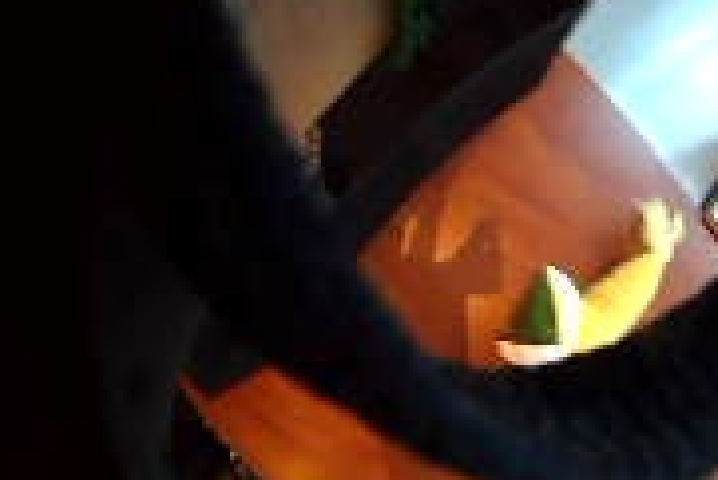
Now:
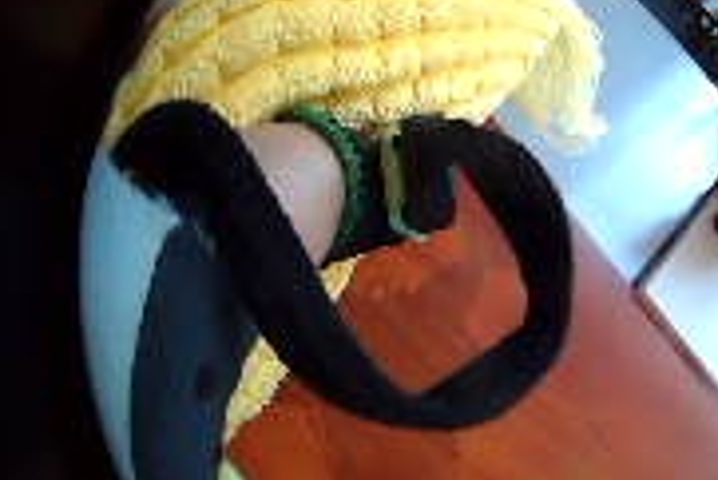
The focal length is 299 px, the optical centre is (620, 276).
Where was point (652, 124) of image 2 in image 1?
[707, 47]
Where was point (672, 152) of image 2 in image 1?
out of view
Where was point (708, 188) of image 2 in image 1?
out of view
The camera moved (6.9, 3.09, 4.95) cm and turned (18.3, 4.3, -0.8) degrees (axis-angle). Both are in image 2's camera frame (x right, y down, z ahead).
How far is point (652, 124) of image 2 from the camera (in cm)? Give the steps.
Match in image 1: (707, 47)
Lens distortion: too large to triangulate
Depth by eye ≈ 54.1 cm
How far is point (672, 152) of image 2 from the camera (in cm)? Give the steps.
Match in image 1: out of view, so can't triangulate
Depth by eye ≈ 55.0 cm
